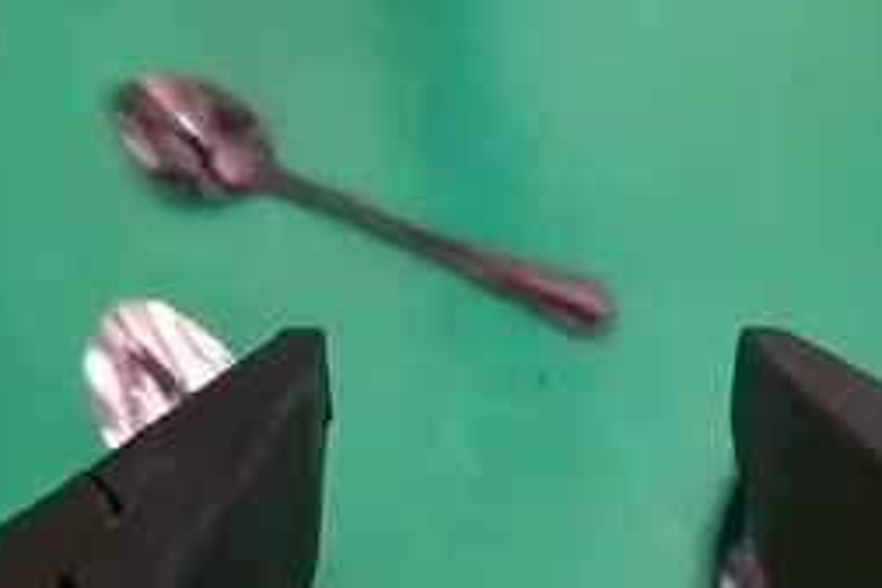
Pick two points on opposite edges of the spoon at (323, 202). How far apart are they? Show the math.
Real size: about 16.7 cm
Edges: (113, 97), (582, 332)
Size in pixels = sqrt((582 - 113)^2 + (332 - 97)^2) = 525 px
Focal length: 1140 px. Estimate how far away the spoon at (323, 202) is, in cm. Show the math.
Depth = focal length * real size / size in pixels = 1140 * 16.7 / 525 = 36.3 cm
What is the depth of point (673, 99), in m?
0.367
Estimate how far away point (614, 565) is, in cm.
28.7
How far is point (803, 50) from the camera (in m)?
0.372
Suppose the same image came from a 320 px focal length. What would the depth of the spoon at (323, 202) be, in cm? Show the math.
Depth = focal length * real size / size in pixels = 320 * 16.7 / 525 = 10.2 cm
